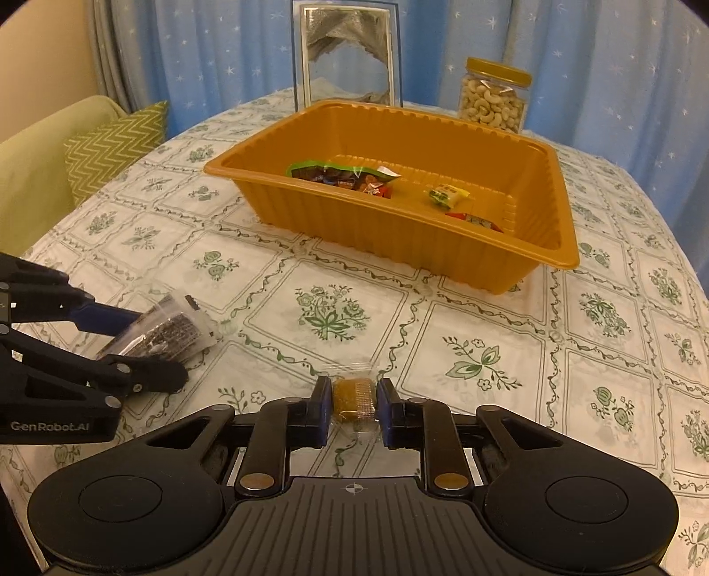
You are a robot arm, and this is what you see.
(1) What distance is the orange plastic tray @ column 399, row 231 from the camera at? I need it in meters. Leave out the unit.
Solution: 0.204
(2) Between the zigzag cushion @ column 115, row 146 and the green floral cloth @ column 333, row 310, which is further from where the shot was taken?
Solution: zigzag cushion
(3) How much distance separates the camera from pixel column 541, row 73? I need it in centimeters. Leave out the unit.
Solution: 49.9
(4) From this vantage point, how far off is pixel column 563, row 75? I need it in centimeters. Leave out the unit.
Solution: 48.1
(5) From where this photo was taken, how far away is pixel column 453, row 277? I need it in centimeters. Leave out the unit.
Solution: 22.6
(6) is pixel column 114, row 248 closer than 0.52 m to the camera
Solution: yes
